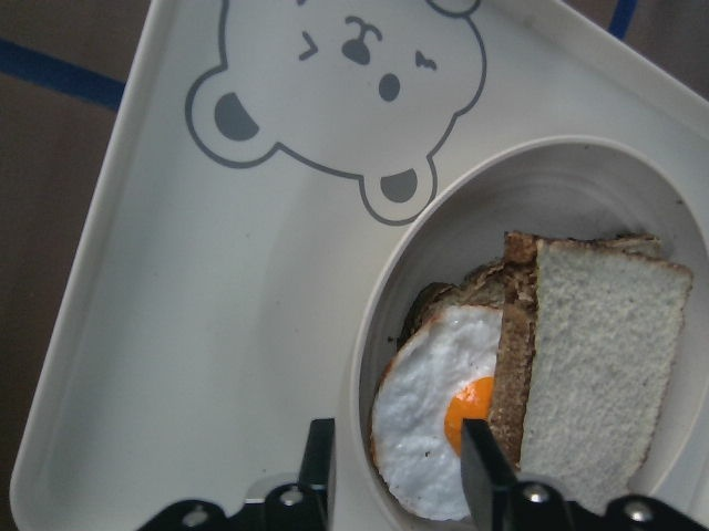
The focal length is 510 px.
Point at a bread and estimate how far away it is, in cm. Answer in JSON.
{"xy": [592, 318], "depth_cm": 20.8}
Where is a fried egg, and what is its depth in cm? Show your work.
Location: (437, 382)
Edges: (375, 397), (484, 418)
Size in the image = √((484 - 375)² + (418 - 397)²) = 111 px
Physical size ≈ 4.4 cm
Distance = focal length × physical size / size in the image = 510 × 4.4 / 111 = 20.2 cm
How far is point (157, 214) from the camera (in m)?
0.185
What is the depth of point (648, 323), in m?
0.220
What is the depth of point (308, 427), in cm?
21.9
